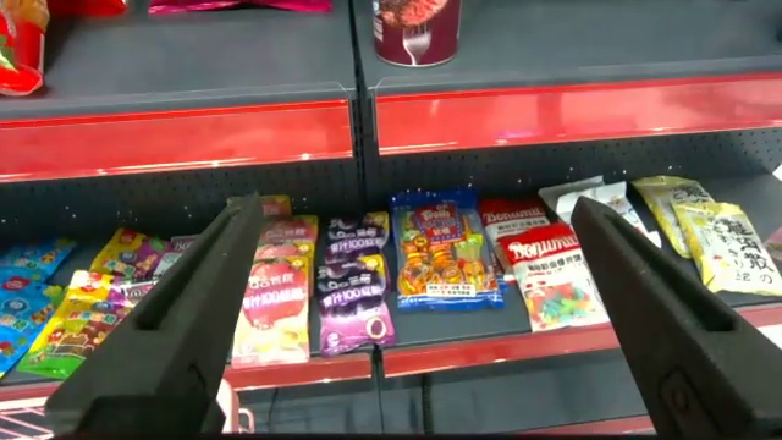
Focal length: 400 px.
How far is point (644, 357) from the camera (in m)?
0.091
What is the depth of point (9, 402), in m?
0.558
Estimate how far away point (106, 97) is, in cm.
25.9
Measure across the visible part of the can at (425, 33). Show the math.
Real size ≈ 6.1 cm
Edges: (374, 33), (458, 33)
Size in the image = 458 − 374 = 84 px
